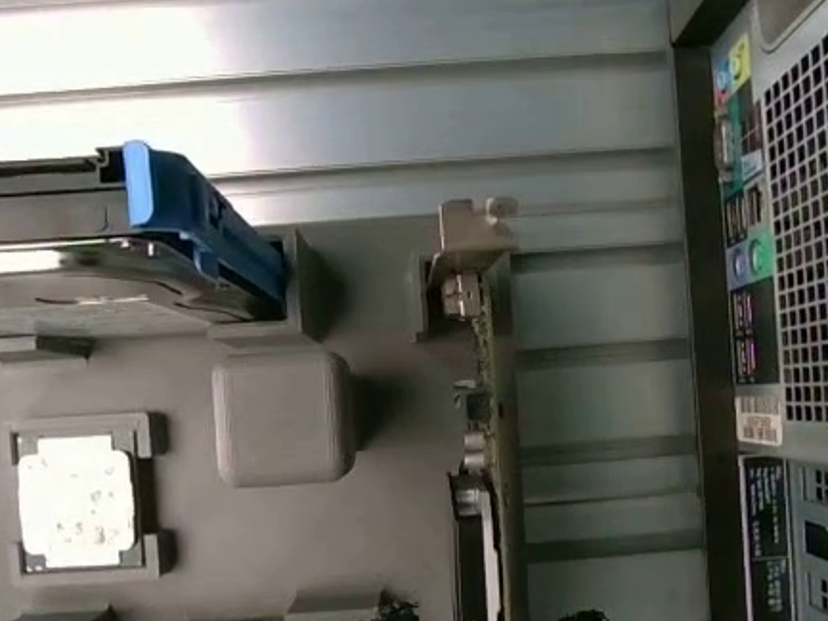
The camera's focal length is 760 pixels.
depth reading for the grey parts holder at (119,482) (m) ... 0.287
width (the grey parts holder at (119,482)) (m) ... 0.049
